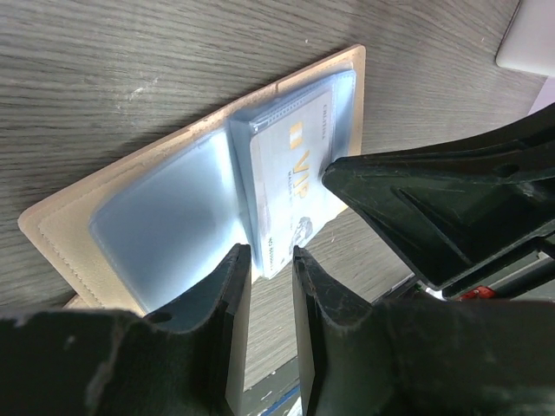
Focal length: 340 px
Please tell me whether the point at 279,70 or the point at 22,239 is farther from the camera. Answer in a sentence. Of the point at 279,70 and the point at 22,239, the one with the larger depth is the point at 279,70.
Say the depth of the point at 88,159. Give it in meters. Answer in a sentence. The depth at the point at 88,159 is 0.104m.
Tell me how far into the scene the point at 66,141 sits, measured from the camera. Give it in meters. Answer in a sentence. The depth at the point at 66,141 is 0.098m.
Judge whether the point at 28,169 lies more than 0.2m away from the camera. Nope.
